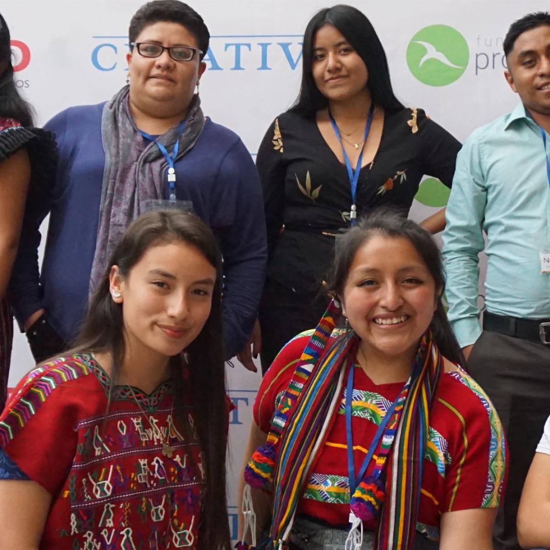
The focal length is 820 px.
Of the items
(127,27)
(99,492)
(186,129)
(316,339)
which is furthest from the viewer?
(127,27)

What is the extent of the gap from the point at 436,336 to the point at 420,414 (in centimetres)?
27

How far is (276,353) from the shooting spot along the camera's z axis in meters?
2.63

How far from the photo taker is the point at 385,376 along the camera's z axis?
185 cm

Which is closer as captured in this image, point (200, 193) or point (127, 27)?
point (200, 193)

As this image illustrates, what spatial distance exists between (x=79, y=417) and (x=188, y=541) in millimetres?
374

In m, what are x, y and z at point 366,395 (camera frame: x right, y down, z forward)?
(0.21, 0.27, 1.82)

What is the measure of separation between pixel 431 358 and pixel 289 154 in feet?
3.29

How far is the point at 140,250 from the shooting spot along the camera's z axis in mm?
1758

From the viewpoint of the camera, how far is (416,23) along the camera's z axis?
9.84 feet

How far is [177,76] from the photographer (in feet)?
7.45

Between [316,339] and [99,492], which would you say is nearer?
[99,492]

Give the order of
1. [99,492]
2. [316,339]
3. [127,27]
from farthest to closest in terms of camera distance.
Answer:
[127,27] → [316,339] → [99,492]

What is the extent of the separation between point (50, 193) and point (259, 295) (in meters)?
0.66

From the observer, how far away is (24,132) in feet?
7.09

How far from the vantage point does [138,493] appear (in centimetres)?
167

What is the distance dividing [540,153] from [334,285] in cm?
98

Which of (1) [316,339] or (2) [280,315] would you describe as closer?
(1) [316,339]

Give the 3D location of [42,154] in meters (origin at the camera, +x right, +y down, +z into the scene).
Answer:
(-0.63, -0.33, 2.21)

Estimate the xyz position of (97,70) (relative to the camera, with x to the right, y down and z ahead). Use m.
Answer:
(-0.69, -0.79, 3.15)

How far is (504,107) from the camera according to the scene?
9.84 feet

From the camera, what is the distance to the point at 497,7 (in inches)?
116

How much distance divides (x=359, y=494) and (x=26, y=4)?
239 centimetres
